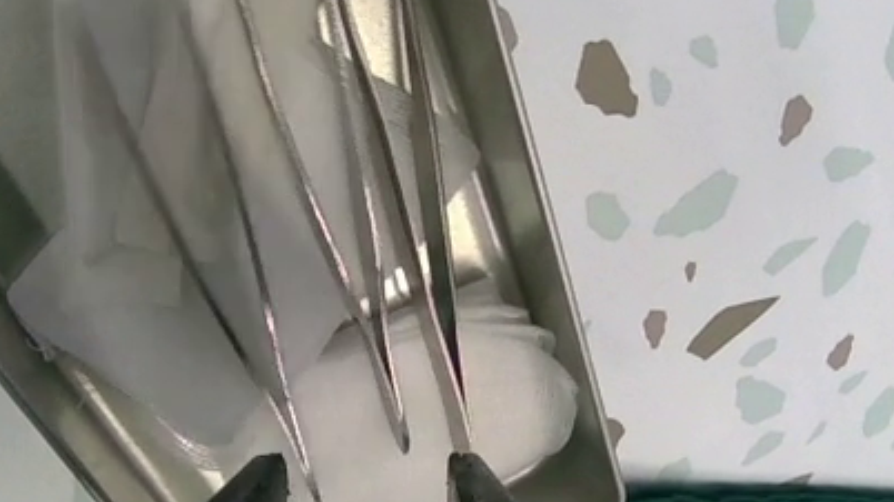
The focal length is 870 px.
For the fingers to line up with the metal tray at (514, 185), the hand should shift 1.1 inches to the right.
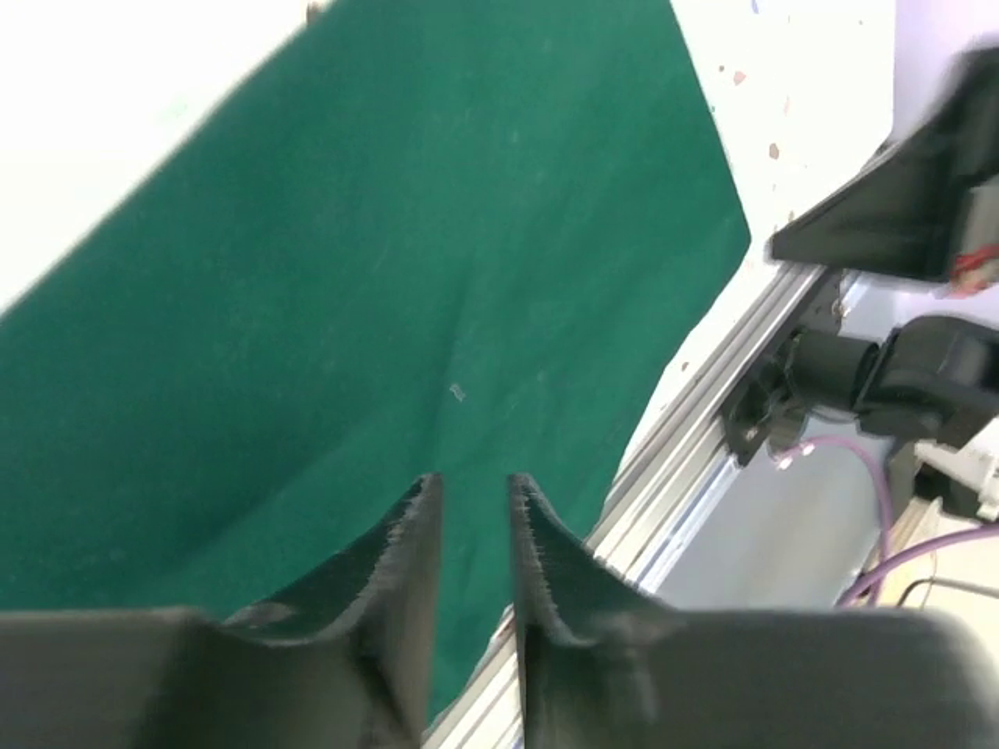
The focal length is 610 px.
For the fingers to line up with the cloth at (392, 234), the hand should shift 1.4 inches to the left.
